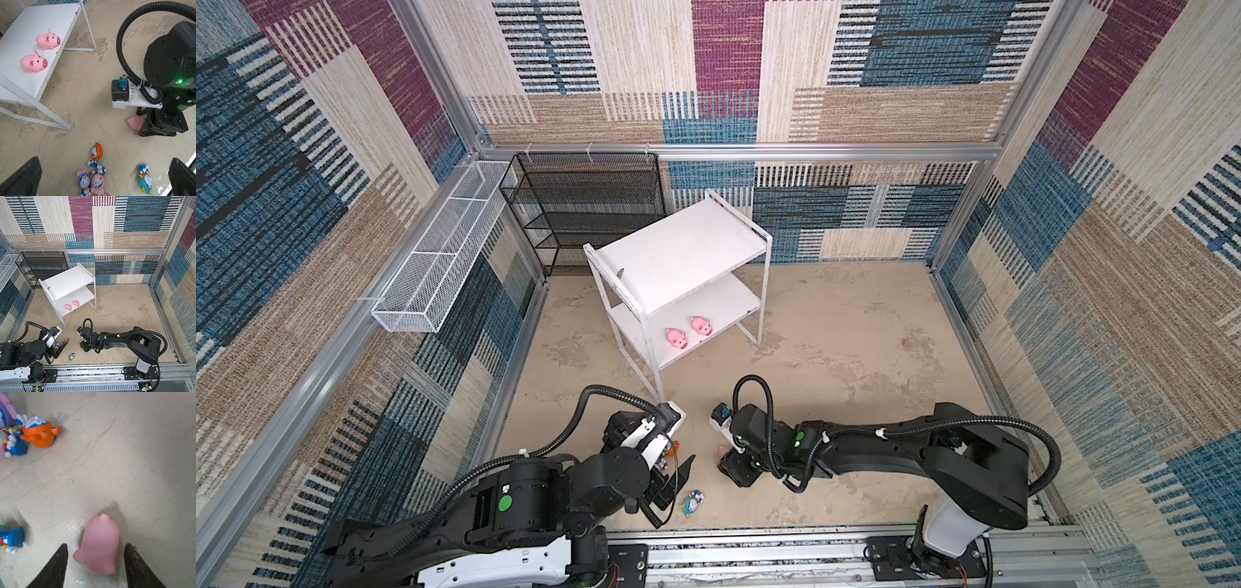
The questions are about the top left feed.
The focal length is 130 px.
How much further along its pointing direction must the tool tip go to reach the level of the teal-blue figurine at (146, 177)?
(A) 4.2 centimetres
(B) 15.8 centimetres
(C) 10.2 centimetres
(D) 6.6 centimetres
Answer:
C
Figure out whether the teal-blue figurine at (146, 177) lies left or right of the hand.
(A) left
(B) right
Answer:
B
